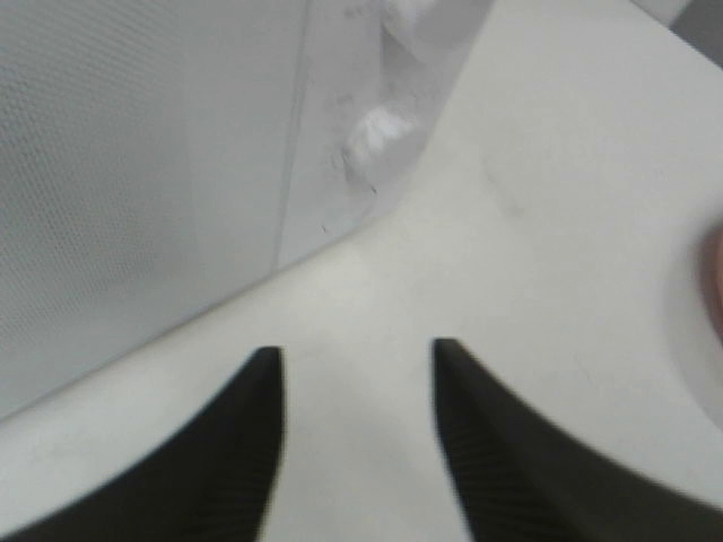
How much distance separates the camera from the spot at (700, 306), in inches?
15.7

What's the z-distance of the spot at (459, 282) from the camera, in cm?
37.2

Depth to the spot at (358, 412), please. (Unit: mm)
312

